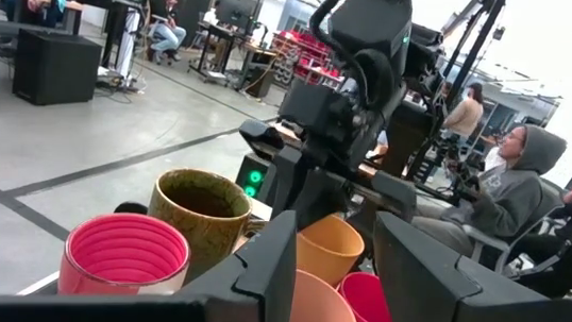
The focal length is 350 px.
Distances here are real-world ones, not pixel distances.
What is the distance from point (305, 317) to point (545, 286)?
0.577m

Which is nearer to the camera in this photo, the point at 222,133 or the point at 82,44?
the point at 82,44

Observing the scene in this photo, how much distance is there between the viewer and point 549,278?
59.6 centimetres

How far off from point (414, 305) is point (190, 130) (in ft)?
12.736

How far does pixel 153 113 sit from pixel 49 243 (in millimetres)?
2378

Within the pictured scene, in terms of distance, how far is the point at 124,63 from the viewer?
4.027 metres

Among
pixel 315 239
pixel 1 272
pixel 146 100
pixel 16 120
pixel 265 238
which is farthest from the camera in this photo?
pixel 146 100

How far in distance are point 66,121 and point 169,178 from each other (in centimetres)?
309.6

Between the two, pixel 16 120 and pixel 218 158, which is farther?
pixel 218 158

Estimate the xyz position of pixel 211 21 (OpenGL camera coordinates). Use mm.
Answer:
(-1149, 2152, -5444)

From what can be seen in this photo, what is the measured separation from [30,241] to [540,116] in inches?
211.83

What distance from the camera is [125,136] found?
10.160ft

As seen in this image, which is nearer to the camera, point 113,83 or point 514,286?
point 514,286

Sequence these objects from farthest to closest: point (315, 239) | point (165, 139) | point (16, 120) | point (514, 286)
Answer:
point (165, 139), point (16, 120), point (315, 239), point (514, 286)

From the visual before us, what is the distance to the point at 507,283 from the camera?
6.0cm

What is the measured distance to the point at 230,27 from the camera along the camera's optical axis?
17.995 ft

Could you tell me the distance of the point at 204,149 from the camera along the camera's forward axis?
3.442 metres

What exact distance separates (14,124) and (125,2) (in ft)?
6.080

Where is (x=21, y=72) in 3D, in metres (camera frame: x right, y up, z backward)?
(-2.133, 0.713, -2.929)

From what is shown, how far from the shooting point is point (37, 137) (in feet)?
8.416

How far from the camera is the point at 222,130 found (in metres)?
4.175

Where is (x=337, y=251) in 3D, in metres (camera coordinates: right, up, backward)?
(0.056, -0.097, -0.366)

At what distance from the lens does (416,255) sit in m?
0.072
